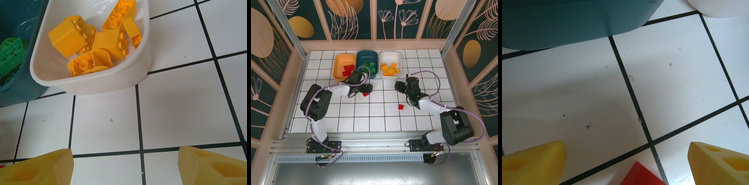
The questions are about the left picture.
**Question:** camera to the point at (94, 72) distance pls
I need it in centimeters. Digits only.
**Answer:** 21

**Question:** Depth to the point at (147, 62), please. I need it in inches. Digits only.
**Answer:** 8

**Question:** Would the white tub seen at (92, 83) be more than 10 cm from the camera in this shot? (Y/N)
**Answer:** Y

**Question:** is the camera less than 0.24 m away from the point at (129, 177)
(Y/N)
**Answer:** Y

